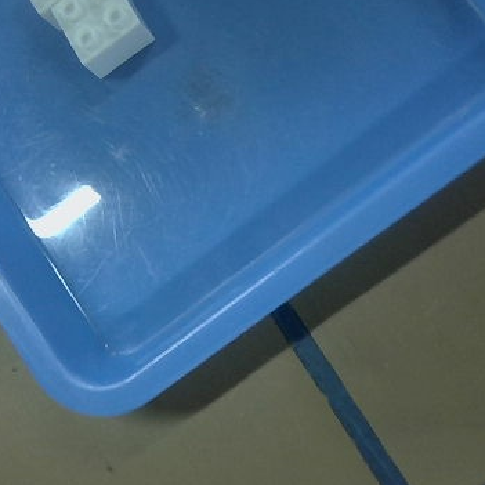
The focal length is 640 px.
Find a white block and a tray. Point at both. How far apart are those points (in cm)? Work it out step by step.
White block: pixel (102, 25), depth ≈ 28.6 cm
Tray: pixel (133, 214), depth ≈ 30.2 cm
Difference in the image plane ≈ 8.3 cm
Depth difference = 30.2 - 28.6 = 1.6 cm
Distance = sqrt(difference in the image plane^2 + depth difference^2) = sqrt(8.3^2 + 1.6^2) = 8.5 cm
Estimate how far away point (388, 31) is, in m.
0.275
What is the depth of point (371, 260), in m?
0.275
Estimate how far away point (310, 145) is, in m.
0.283
